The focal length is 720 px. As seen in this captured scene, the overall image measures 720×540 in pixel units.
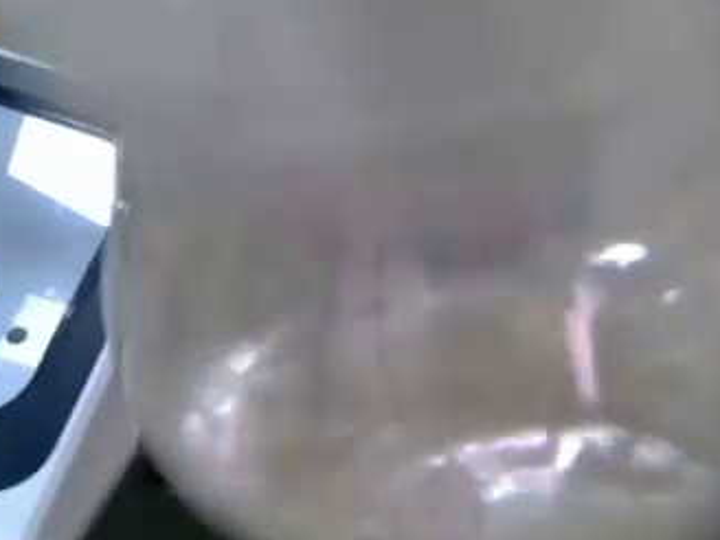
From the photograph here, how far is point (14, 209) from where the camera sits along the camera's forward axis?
0.546 feet

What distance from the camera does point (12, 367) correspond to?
151 millimetres

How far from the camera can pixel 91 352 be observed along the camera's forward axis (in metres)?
0.152

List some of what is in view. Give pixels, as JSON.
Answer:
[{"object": "bottle", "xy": [490, 350]}]

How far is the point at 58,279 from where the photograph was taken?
0.521 ft

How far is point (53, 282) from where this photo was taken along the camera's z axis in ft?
0.520

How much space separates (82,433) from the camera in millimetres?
145
